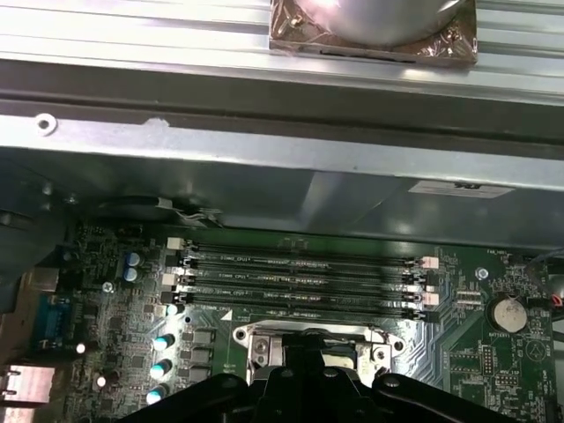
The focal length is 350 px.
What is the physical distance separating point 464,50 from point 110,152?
11.04 inches

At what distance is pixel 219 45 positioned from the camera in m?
0.262

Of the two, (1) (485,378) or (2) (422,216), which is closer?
(2) (422,216)

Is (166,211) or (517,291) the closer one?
(166,211)

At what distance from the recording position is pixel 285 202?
15.9cm

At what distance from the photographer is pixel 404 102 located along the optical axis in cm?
7.3

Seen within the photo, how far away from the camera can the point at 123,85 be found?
73 mm

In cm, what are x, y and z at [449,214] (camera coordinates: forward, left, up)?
(15.2, -7.3, 0.1)

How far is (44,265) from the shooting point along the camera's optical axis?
0.191 meters

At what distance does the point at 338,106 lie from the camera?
0.073m

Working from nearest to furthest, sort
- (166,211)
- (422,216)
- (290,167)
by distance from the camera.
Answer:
(290,167), (422,216), (166,211)

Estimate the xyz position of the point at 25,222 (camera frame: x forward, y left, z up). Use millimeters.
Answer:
(145, 108, -3)

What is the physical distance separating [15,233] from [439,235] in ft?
0.678

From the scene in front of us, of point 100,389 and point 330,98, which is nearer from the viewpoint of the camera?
point 330,98

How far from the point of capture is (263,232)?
21.6 cm

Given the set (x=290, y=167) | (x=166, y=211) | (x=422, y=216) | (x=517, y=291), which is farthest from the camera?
(x=517, y=291)

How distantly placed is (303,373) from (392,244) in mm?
125

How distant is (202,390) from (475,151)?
98 millimetres

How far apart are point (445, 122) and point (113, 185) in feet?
0.437

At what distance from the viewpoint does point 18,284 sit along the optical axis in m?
0.182

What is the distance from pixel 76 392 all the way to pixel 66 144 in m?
0.190

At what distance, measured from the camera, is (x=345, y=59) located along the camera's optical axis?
268mm

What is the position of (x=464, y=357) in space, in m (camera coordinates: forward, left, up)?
(0.210, -0.111, -0.086)
